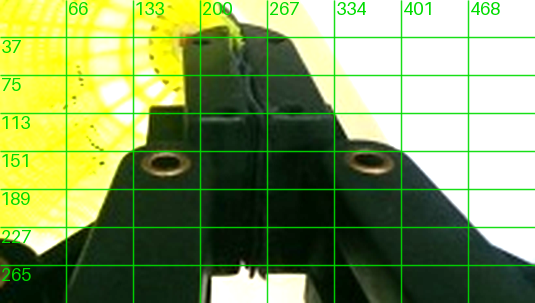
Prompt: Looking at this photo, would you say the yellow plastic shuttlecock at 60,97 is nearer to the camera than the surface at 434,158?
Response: yep

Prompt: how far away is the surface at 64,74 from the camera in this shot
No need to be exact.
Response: 16 cm

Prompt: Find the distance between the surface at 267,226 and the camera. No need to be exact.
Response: 9 cm

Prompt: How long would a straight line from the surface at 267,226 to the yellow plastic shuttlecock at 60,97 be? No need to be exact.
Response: 9 cm

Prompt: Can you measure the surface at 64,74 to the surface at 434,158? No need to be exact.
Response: 24 cm

